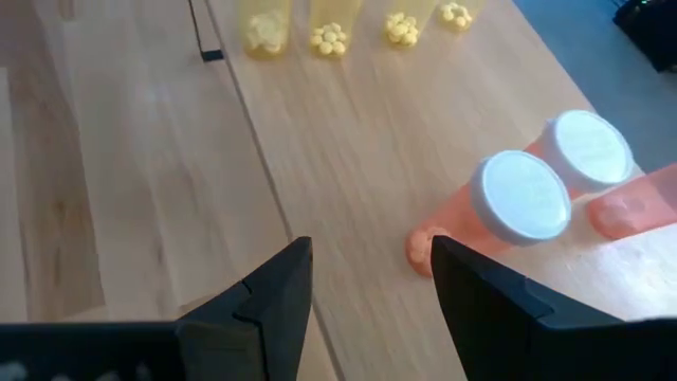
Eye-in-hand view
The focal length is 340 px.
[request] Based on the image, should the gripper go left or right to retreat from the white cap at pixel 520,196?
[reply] left
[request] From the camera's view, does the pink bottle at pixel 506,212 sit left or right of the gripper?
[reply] right
